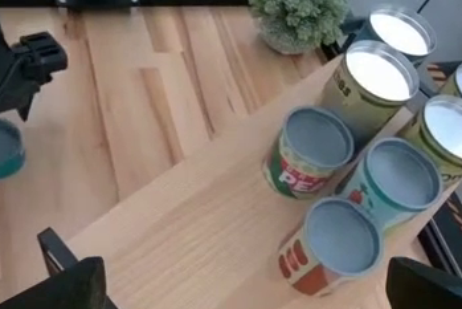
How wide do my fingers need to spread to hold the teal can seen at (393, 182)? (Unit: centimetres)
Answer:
6.0 centimetres
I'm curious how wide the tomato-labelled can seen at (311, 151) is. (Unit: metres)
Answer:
0.057 metres
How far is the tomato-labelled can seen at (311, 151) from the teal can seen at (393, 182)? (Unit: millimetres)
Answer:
70 millimetres
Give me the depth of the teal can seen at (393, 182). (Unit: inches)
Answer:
13.0 inches
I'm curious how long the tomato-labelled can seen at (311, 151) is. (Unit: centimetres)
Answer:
8.4 centimetres
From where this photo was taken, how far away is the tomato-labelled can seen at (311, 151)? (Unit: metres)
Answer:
0.362 metres
